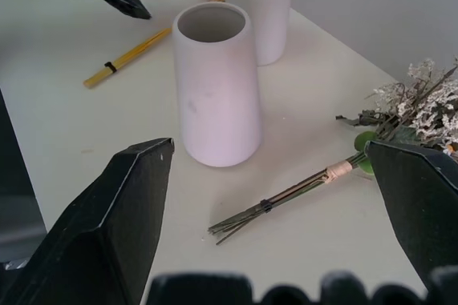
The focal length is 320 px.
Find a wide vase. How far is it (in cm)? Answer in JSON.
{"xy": [217, 86], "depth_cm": 23.5}
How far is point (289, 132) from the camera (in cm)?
33.6
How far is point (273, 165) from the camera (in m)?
0.310
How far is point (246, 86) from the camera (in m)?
0.248
